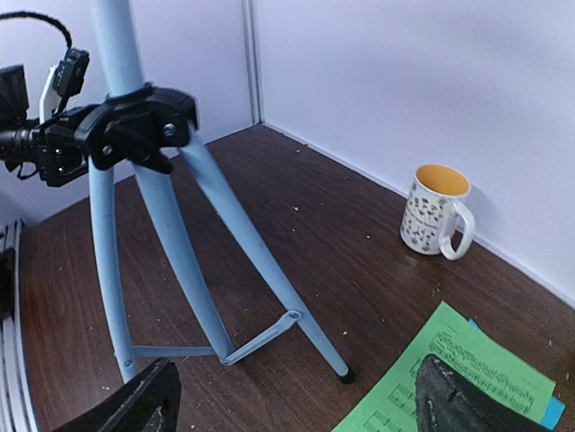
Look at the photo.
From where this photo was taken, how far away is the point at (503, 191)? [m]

approximately 0.417 metres

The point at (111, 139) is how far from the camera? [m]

approximately 0.117 metres

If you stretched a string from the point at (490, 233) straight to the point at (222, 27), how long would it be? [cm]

approximately 77.1 centimetres

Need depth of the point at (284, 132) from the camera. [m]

approximately 0.807 metres

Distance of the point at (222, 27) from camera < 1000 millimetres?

yes

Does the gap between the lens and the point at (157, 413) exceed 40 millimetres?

yes

